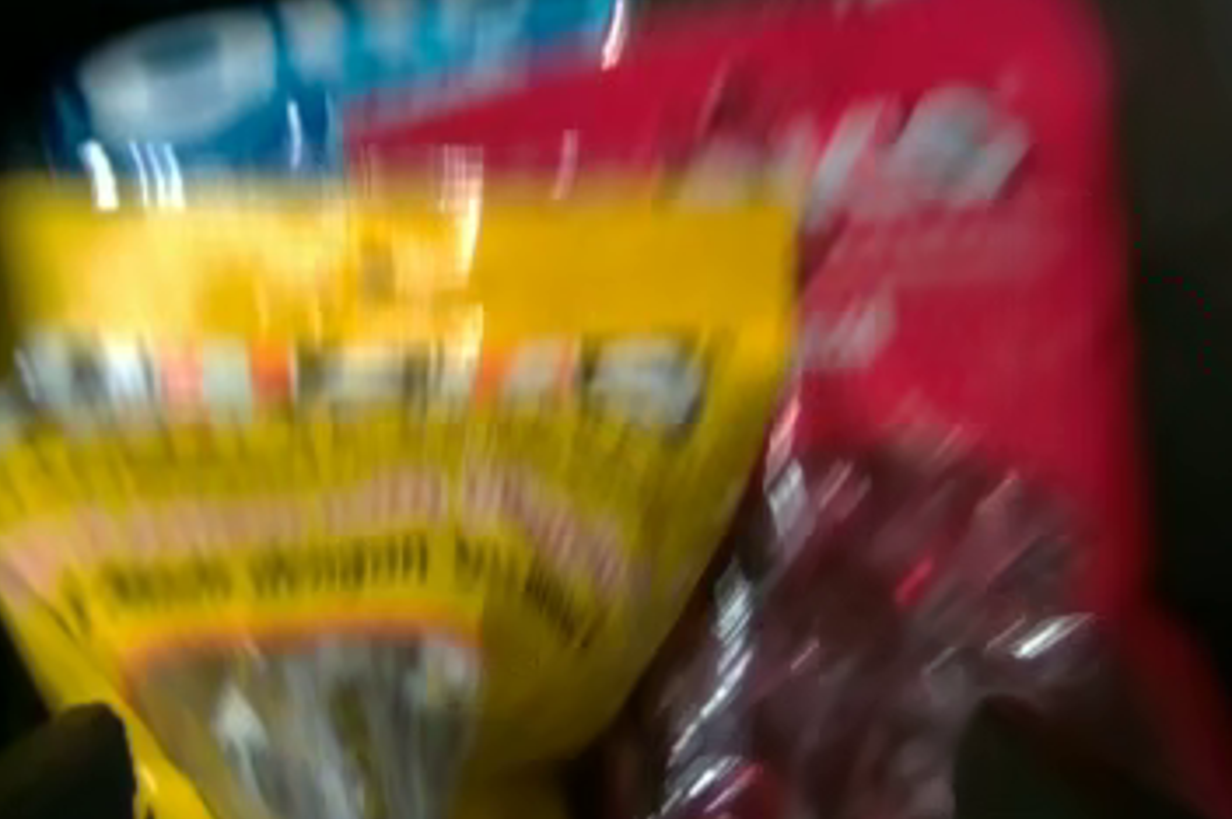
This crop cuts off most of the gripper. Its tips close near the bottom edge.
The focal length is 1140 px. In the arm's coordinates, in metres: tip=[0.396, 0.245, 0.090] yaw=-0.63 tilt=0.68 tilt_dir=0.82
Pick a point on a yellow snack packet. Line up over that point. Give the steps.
Yellow snack packet: at (348, 421)
Where the gripper would land: (501, 761)
Error right in the image ≈ -0.017 m
Error up in the image ≈ 0.036 m
Image right, in the arm's axes = (cos(yaw), sin(yaw)) = (cos(-0.63), sin(-0.63)) = (0.808, -0.589)
Image up, in the arm's axes = (-sin(yaw), cos(yaw)) = (0.589, 0.808)
Move = error right * image right + error up * image up = -0.017 * (0.808, -0.589) + 0.036 * (0.589, 0.808) = (0.007, 0.039) m
New position = tip + move = (0.396, 0.245) + (0.007, 0.039) = (0.403, 0.284) m
Length of the move = sqrt(0.007^2 + 0.039^2) = 0.040 m
Lined up already (within 0.02 m)? 0.040 >= 0.02, so no
